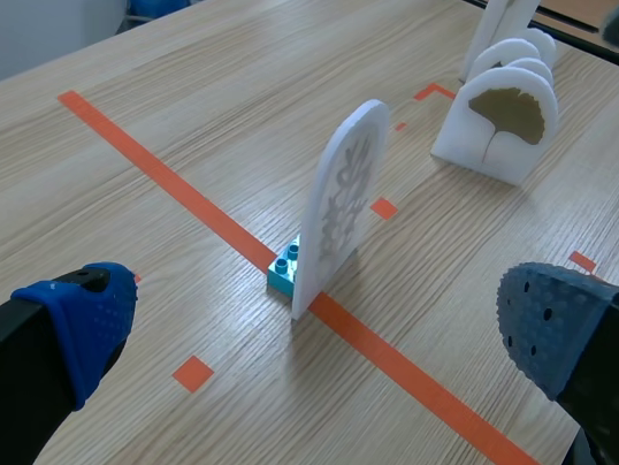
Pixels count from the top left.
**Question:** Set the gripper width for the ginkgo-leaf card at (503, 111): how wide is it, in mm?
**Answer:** About 90 millimeters, judging by the image.

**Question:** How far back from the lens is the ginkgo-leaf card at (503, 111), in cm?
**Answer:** Somewhere near 39.0 centimeters.

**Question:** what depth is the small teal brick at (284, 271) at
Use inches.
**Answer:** Maybe 13.2 inches.

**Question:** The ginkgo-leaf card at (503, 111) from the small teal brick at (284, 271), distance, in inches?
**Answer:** My estimate is 9.5 inches.

